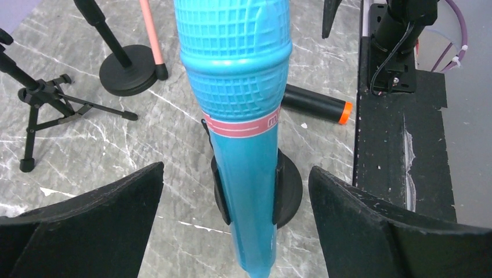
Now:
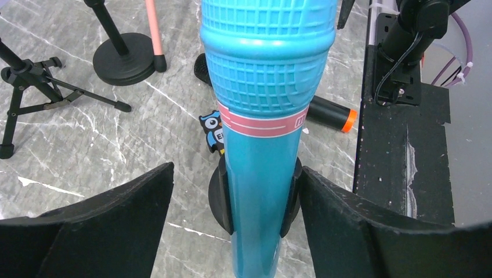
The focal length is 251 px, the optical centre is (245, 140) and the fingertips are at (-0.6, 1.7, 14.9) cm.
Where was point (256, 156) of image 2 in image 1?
[239, 153]
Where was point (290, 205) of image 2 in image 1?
[276, 195]
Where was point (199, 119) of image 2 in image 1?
[201, 122]
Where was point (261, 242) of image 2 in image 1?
[257, 231]
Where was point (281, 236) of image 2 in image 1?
[275, 224]
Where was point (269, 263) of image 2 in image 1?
[268, 251]
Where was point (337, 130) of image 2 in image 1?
[335, 122]
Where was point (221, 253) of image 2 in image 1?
[230, 246]
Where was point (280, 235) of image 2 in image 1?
[273, 223]
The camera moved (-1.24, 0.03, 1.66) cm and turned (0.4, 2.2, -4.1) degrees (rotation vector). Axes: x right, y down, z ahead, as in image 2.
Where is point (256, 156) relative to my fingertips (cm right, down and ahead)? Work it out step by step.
Match in image 1: (239, 153)
Lens distortion: small
With the camera's turn undone = (239, 153) rotated by (-0.4, -2.2, 4.1) degrees = (228, 154)
Disparity in x = 228 − 256 = -28 px
Pixels from centre = 228 − 245 = -17 px
Depth = (focal length × move right − pixels from centre × move ahead) ÷ disparity = (251 × (-1.24) − (-17) × 1.66) ÷ (-28) = (-311.24 − (-28.22)) ÷ (-28) = -283.02 ÷ (-28) = 10.1 cm
Right of the camera = (x − centre x) × depth ÷ focal length = (256 − 245) × 10.1 ÷ 251 = 0.4 cm
Down from the camera = (y − centre y) × depth ÷ focal length = (156 − 140) × 10.1 ÷ 251 = 0.6 cm
Offset = (right, down, depth) − fingertips = (0.4, 0.6, 10.1) − (-0.6, 1.7, 14.9) = (1.0, -1.1, -4.8) cm
Between the fingers? no
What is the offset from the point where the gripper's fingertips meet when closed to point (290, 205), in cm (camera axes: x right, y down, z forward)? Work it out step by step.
Match in image 1: (276, 195)
Lens distortion: small
With the camera's turn undone = (276, 195) rotated by (-0.4, -2.2, 4.1) degrees = (262, 198)
Disparity in x = 262 − 290 = -28 px
Pixels from centre = 262 − 245 = 17 px
Depth = (focal length × move right − pixels from centre × move ahead) ÷ disparity = (251 × (-1.24) − 17 × 1.66) ÷ (-28) = (-311.24 − 28.22) ÷ (-28) = -339.46 ÷ (-28) = 12.1 cm
Right of the camera = (x − centre x) × depth ÷ focal length = (290 − 245) × 12.1 ÷ 251 = 2.2 cm
Down from the camera = (y − centre y) × depth ÷ focal length = (205 − 140) × 12.1 ÷ 251 = 3.1 cm
Offset = (right, down, depth) − fingertips = (2.2, 3.1, 12.1) − (-0.6, 1.7, 14.9) = (2.8, 1.4, -2.8) cm
Between the fingers? maybe
